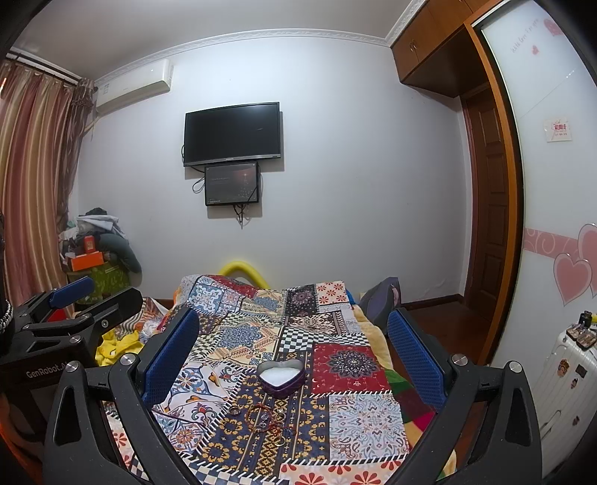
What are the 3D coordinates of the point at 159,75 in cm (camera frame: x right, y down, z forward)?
(-108.2, -141.3, 126.8)

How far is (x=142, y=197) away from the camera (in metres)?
1.586

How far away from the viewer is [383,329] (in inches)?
57.96

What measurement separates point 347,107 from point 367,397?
1.824 metres

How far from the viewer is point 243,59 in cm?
141.1

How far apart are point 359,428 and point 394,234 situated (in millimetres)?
1660

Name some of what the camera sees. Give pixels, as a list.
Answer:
- white suitcase (563, 377)
- bracelet (260, 416)

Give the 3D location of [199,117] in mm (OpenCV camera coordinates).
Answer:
(-687, -969, 1434)

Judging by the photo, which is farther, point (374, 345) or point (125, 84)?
point (125, 84)

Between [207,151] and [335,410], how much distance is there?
65.63 inches

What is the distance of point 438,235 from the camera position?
1729 mm

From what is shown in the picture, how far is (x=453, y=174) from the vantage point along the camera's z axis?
64.28 inches

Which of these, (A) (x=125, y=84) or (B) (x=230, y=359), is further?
(A) (x=125, y=84)

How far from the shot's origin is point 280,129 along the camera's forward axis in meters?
1.539

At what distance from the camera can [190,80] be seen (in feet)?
4.673

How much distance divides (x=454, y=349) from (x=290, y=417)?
1528mm

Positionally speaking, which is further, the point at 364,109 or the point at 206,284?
the point at 364,109

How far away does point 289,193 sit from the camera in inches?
64.32
